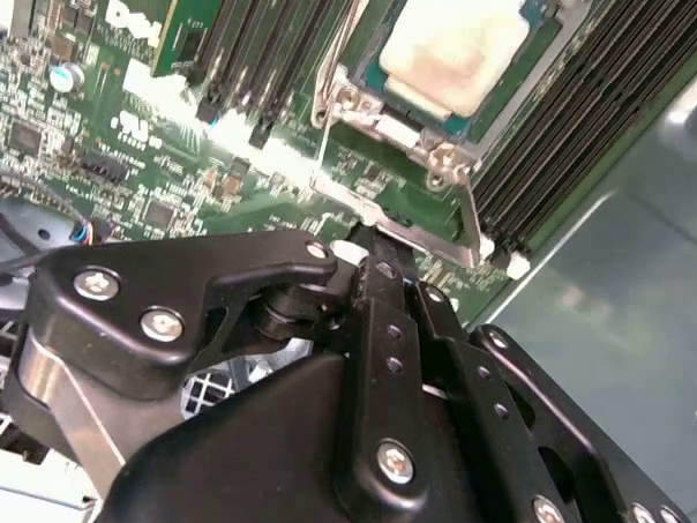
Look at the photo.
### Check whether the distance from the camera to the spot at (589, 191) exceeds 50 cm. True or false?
false

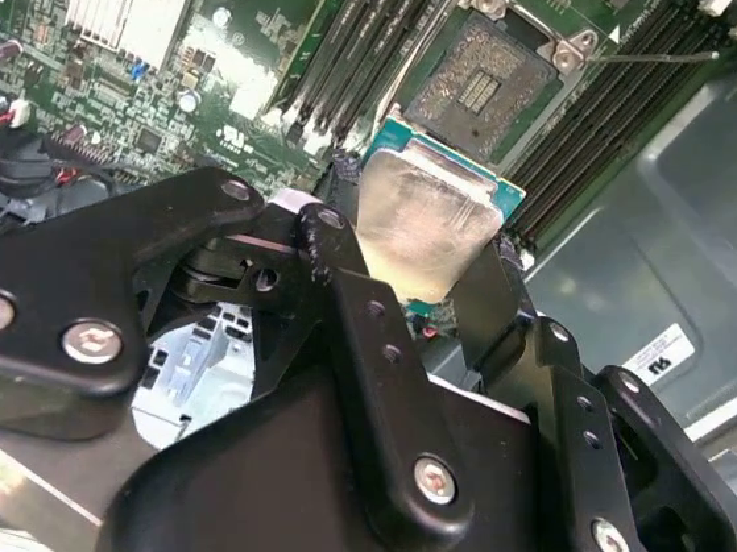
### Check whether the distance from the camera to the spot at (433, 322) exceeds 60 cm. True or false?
false

